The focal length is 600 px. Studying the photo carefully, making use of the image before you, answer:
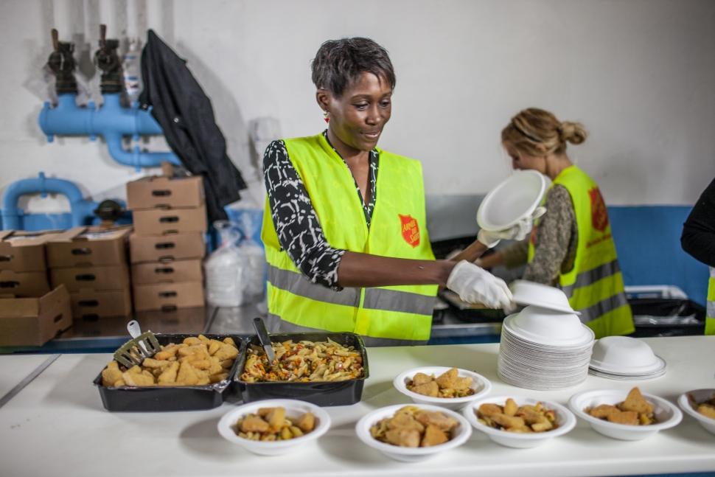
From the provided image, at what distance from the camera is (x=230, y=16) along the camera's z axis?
3.67 m

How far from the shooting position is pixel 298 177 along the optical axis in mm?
1963

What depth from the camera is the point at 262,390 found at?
1501mm

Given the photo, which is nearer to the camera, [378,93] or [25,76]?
[378,93]

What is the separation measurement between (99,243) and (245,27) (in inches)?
62.2

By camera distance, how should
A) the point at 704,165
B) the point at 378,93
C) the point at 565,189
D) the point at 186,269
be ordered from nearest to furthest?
the point at 378,93 → the point at 565,189 → the point at 186,269 → the point at 704,165

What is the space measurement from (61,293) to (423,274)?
227cm

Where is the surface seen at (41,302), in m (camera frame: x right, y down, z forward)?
(-1.57, 0.32, 2.96)

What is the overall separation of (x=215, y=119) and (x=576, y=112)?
94.4 inches

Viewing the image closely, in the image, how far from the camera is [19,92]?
3.60 meters

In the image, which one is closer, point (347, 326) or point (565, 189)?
point (347, 326)

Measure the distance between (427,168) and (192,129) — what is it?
5.02 ft

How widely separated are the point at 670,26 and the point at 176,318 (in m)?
3.71

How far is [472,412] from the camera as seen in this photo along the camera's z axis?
4.75ft

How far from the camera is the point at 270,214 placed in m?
2.10

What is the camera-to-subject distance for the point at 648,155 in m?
4.12

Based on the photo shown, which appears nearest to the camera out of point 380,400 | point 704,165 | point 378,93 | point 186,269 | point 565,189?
point 380,400

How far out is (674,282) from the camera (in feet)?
13.5

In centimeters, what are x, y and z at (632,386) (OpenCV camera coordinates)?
(79, 43, 172)

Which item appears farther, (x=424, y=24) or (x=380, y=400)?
(x=424, y=24)

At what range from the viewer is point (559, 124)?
311 centimetres

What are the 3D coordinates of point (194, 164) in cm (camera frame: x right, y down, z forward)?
(-97, -44, 357)

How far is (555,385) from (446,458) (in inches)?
19.1
